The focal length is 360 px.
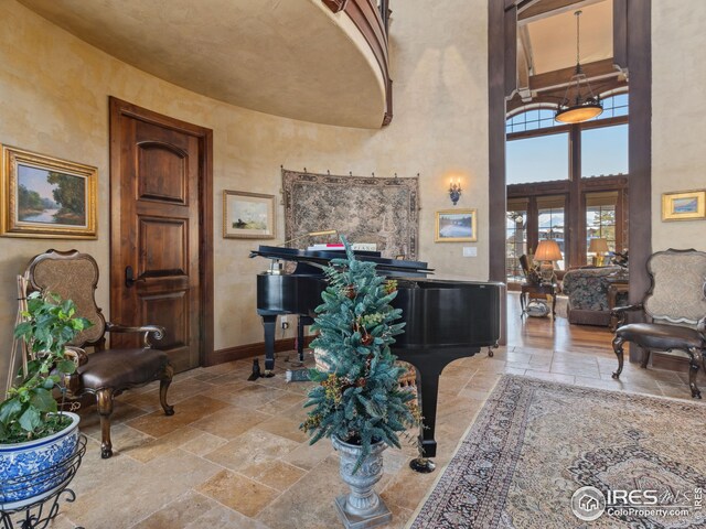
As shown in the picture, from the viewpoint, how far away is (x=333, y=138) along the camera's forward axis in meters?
4.92

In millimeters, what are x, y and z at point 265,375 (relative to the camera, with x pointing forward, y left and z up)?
(3674, 895, -1132)

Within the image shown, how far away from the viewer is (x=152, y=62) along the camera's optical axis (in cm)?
312

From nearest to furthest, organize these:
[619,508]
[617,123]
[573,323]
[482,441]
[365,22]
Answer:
[619,508] → [482,441] → [365,22] → [573,323] → [617,123]

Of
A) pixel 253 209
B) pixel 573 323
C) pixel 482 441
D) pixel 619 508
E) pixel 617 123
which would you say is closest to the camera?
pixel 619 508

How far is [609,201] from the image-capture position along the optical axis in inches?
388

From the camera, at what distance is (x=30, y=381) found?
128cm

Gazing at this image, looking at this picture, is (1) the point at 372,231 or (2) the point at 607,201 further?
(2) the point at 607,201

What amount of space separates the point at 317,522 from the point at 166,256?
2.95 metres

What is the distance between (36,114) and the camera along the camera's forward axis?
8.51ft

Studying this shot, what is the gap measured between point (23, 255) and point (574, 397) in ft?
14.4

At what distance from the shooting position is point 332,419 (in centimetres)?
156

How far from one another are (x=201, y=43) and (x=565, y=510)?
12.5ft

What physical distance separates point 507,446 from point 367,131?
165 inches

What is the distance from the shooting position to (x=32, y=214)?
102 inches

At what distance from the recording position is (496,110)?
4.70 m

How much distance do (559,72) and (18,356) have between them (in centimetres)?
1089

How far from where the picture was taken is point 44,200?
2.66m

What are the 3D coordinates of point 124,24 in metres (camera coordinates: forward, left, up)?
(2.58, 1.64, 1.72)

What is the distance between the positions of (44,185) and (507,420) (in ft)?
12.5

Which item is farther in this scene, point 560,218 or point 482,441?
point 560,218

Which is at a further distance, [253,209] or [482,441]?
[253,209]

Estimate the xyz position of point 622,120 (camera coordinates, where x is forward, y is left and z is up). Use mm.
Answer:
(9367, -7021, 3747)
